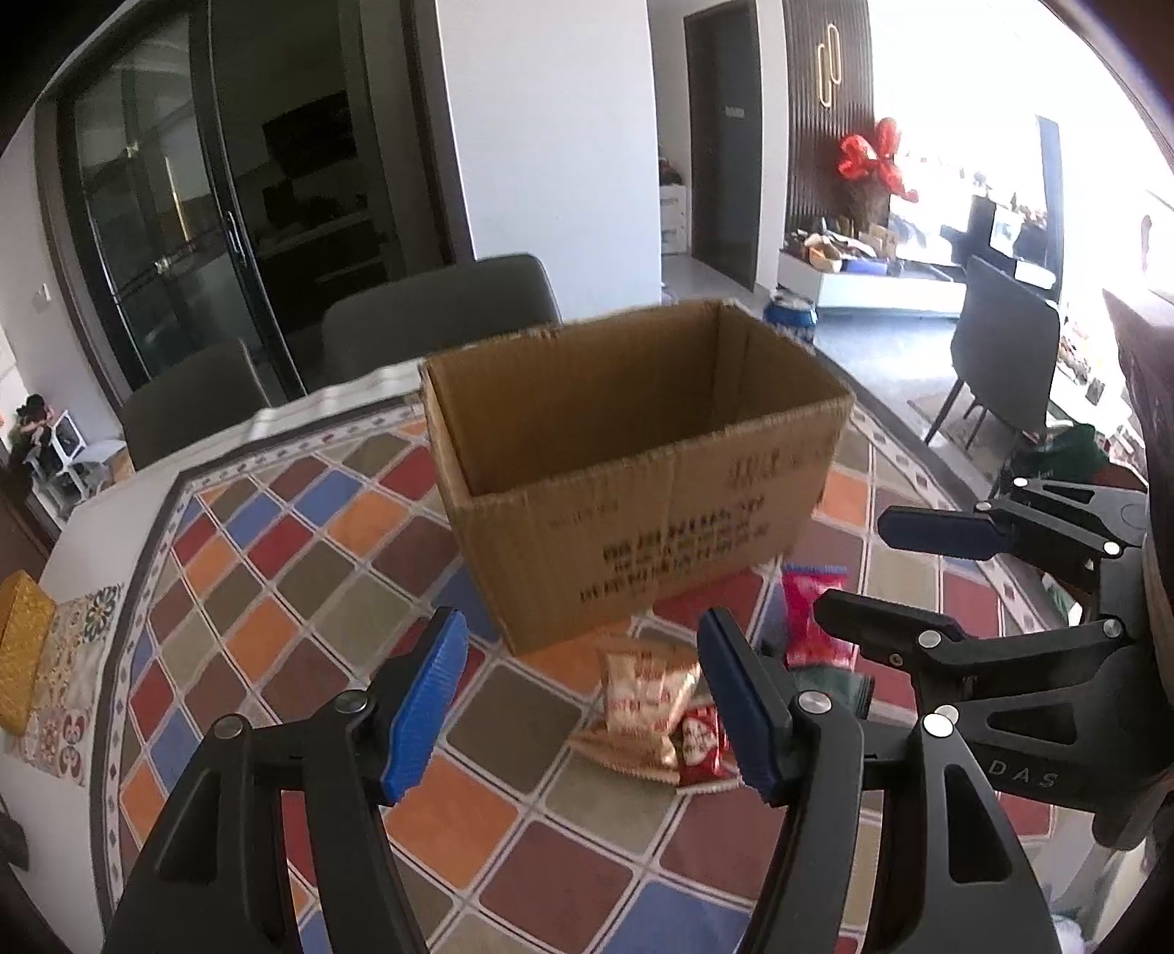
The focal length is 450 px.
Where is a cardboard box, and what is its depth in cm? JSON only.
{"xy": [593, 488], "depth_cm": 19.7}
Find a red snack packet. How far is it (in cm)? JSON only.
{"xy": [808, 647], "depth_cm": 25.5}
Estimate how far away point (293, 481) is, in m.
0.448
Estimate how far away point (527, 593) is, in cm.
23.7
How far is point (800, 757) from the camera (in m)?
0.063
